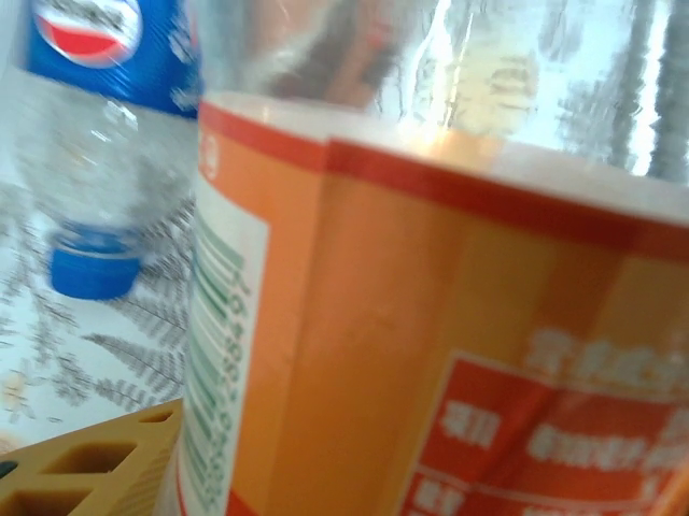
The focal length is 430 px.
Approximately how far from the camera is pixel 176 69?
12.9 cm

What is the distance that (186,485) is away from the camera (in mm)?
62

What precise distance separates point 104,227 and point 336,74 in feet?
0.346

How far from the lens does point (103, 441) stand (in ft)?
0.230

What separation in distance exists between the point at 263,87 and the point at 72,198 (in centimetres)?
8.5

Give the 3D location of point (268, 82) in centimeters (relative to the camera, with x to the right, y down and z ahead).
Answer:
(-2.9, -7.3, 17.5)

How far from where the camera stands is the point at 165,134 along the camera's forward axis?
0.151 metres

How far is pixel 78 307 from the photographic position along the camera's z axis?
18.2cm

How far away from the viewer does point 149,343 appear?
181 mm

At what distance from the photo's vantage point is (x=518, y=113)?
0.540 ft

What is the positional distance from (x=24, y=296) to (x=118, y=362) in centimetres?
5.1

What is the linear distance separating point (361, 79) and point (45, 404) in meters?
0.196

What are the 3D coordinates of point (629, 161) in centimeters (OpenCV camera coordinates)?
(11.1, -3.7, 16.1)

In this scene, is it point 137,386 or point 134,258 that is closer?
point 134,258

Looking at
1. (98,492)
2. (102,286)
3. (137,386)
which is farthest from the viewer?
(137,386)

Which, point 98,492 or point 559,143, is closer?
point 98,492

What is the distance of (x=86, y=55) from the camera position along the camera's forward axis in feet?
0.390
